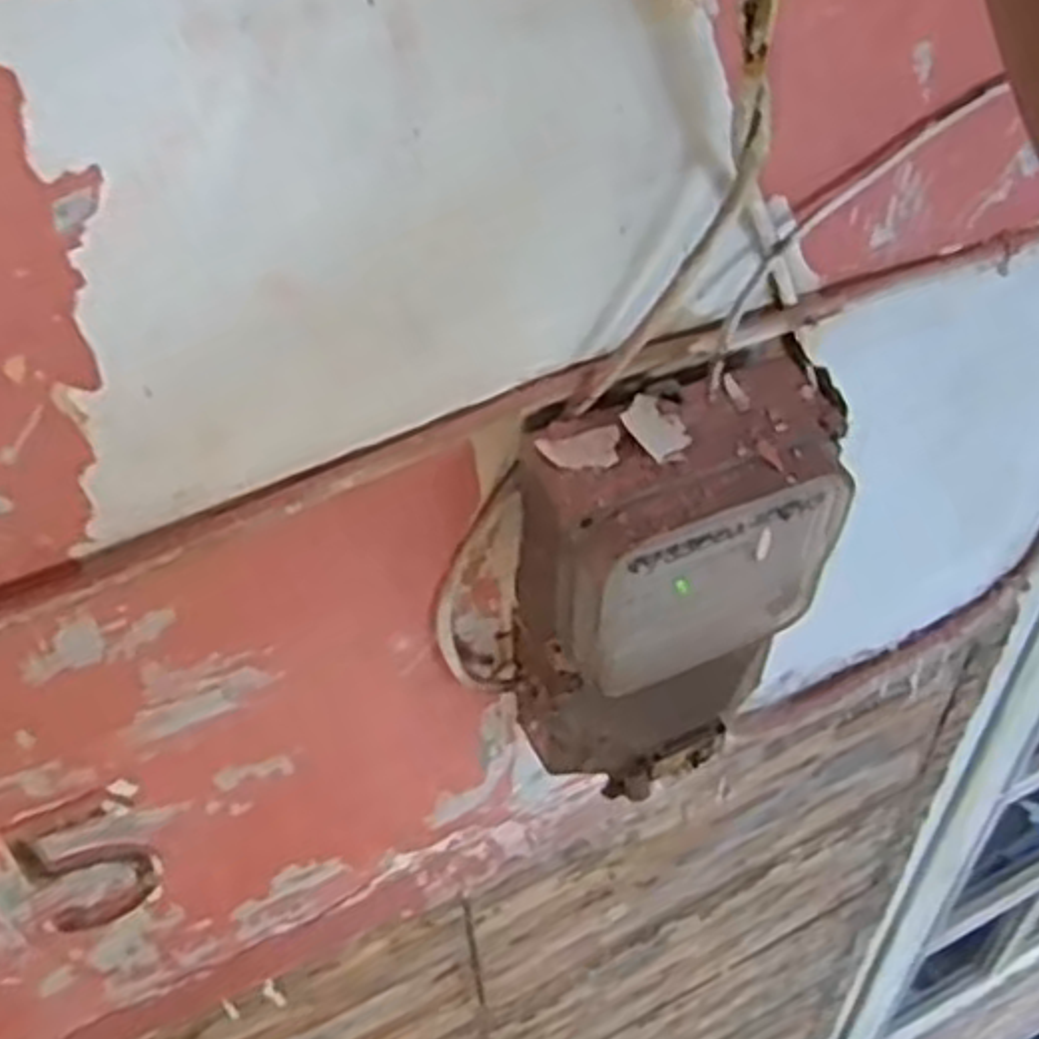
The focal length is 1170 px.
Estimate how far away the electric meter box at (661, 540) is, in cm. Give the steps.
Endpoints: (637, 379), (637, 801)
True size ≈ 19.8 cm
Size in the image = 801 - 379 = 422 px
Distance = focal length × true size / size in the image = 1170 × 19.8 / 422 = 54.9 cm
